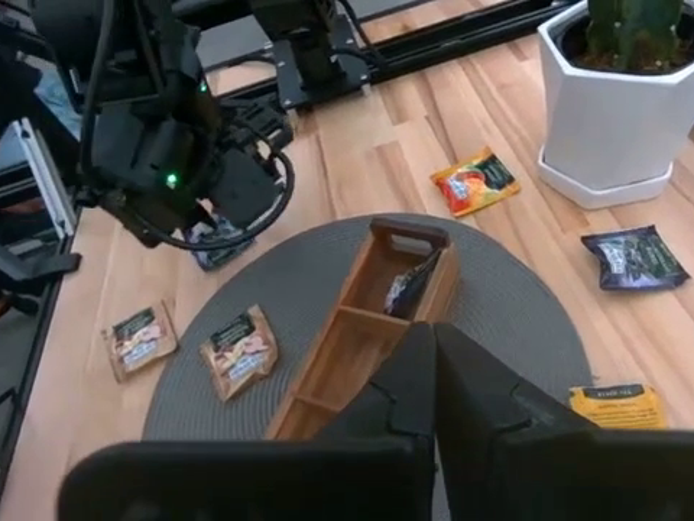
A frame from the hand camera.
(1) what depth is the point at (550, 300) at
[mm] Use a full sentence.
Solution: From the lens, the point at (550, 300) is about 382 mm away.
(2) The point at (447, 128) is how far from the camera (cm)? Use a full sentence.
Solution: The distance from the camera to the point at (447, 128) is 55.5 cm.
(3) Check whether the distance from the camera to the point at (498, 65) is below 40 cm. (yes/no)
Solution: no
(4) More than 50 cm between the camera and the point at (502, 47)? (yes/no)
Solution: yes
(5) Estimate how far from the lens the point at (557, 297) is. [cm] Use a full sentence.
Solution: Looking through the camera, the point at (557, 297) is about 38.3 cm away.
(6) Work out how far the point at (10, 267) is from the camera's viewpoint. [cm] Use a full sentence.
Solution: In camera coordinates, the point at (10, 267) has a depth of 137.4 cm.
